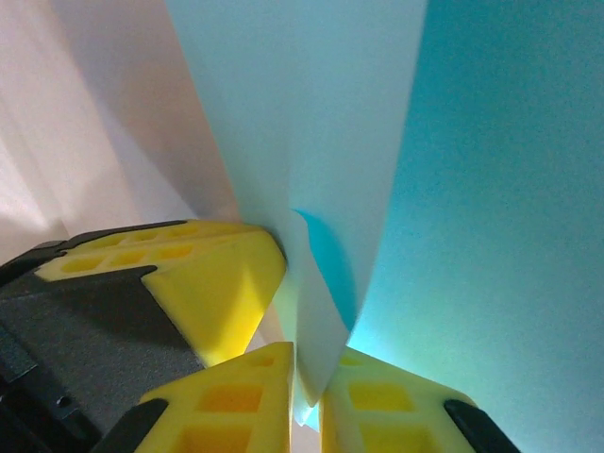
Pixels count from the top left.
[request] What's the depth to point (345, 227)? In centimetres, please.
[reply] 8.8 centimetres
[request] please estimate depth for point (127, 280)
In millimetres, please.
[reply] 84 millimetres
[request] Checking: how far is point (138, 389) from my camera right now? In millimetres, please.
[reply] 92 millimetres
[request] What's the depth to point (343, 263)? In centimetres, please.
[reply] 9.4 centimetres
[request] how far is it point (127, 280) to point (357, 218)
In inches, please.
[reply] 2.1 inches
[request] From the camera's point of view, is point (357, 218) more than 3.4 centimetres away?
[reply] Yes
